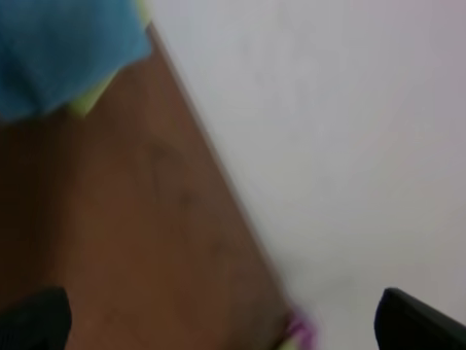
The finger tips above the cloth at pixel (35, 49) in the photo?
no
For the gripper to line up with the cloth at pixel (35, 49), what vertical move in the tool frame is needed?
up: 5.3 cm
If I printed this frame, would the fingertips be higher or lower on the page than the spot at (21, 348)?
higher
